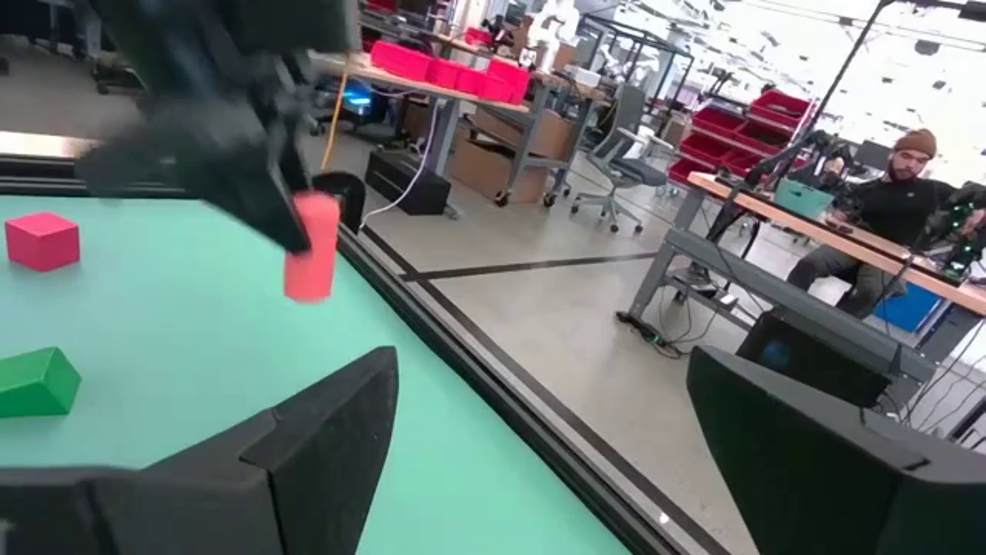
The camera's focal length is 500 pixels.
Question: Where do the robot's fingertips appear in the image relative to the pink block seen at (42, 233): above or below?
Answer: below

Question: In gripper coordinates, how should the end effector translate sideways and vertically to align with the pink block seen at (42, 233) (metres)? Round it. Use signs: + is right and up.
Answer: -0.31, -0.03

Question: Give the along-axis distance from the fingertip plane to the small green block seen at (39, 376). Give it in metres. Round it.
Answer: 0.12

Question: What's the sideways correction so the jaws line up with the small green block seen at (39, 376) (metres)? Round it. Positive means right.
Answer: -0.24

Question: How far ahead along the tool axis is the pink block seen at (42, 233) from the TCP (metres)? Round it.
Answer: 0.22

